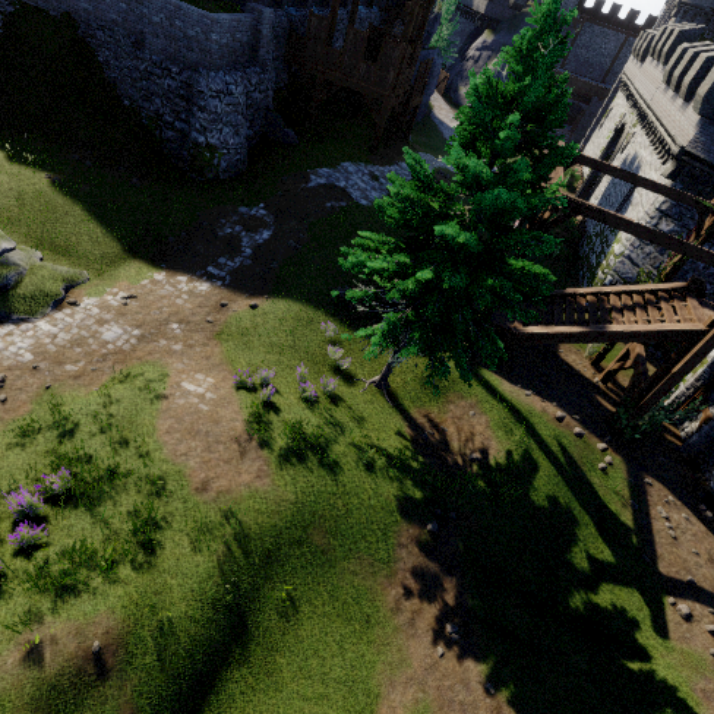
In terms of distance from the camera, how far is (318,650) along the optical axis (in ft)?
34.0

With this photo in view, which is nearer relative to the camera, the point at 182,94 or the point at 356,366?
the point at 356,366

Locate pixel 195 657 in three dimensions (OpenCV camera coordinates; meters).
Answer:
(-3.24, 6.00, 9.07)

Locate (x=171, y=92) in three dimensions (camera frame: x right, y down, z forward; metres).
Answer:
(-8.33, -11.78, 20.84)

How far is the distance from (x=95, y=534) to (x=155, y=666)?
10.0ft

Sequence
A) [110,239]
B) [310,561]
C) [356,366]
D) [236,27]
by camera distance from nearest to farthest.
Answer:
[310,561]
[356,366]
[110,239]
[236,27]

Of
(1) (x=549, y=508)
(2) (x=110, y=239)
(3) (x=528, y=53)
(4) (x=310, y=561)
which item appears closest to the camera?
(3) (x=528, y=53)

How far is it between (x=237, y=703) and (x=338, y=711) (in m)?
2.12

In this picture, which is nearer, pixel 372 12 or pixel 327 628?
pixel 327 628

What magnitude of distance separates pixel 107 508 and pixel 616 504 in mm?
14641

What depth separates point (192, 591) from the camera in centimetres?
966

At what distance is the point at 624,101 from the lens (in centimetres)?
4140

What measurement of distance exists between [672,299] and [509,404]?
314 inches

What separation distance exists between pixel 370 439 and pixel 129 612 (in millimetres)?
7672

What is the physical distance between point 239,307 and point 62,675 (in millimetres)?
12260

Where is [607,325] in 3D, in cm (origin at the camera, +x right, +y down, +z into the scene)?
(868, -107, 1671)

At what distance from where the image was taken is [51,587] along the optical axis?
344 inches

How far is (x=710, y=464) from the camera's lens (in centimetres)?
1735

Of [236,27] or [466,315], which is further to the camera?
[236,27]

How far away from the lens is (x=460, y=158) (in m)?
9.63

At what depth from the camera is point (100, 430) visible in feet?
39.8

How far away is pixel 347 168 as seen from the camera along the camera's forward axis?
77.5 feet

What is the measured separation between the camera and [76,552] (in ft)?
30.3
